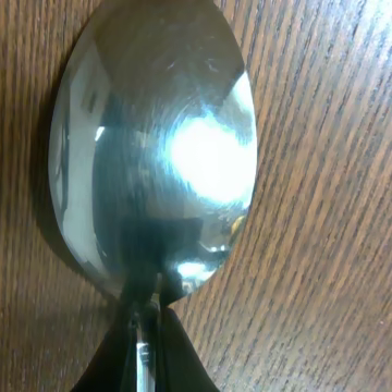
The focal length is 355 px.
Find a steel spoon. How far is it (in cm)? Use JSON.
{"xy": [154, 154], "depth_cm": 7.3}
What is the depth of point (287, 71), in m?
0.074
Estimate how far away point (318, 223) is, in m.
0.086
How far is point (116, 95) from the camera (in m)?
0.072
